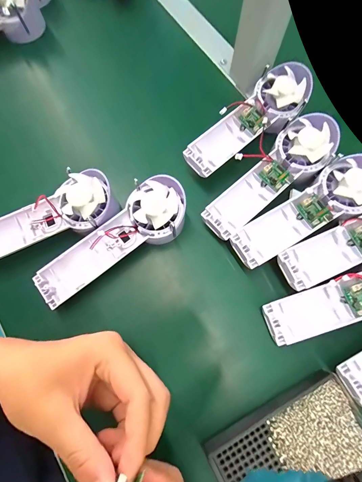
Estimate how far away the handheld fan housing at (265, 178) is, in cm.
29.0
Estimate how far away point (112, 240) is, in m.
0.254
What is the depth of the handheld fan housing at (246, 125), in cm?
30.3
